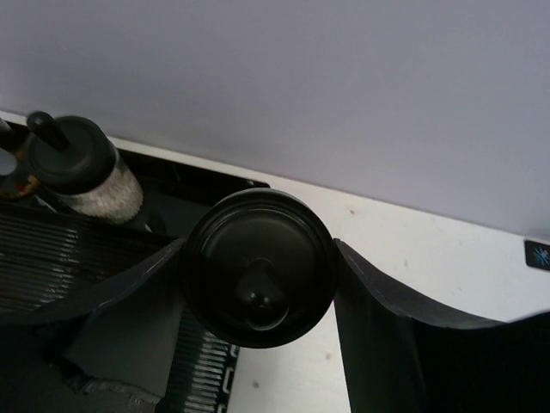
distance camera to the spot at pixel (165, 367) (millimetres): 115
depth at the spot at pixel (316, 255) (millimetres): 129
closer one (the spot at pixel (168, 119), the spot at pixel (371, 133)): spot at pixel (371, 133)
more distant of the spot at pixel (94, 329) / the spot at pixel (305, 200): spot at pixel (305, 200)
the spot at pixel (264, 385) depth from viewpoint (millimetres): 312
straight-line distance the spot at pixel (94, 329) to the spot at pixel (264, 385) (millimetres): 280
